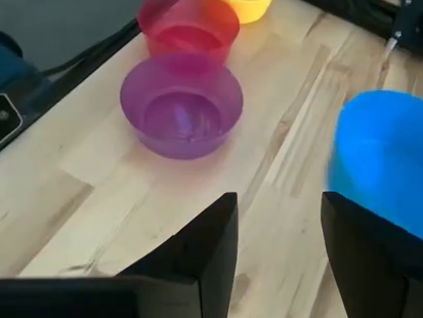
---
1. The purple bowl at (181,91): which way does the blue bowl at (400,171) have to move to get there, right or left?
left
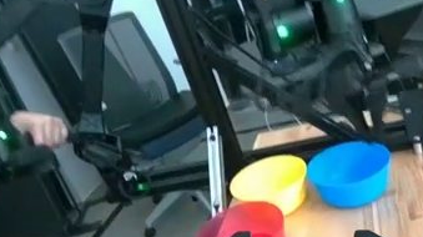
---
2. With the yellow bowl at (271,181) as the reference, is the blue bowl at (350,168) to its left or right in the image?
right
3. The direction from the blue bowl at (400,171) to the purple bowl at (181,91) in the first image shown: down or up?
up
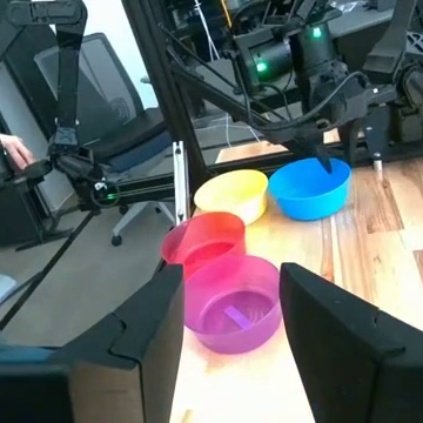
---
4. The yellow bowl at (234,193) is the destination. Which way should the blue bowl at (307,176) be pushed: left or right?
left
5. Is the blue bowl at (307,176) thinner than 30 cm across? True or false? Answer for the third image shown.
True
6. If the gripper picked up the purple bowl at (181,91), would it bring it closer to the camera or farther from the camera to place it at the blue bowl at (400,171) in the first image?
closer
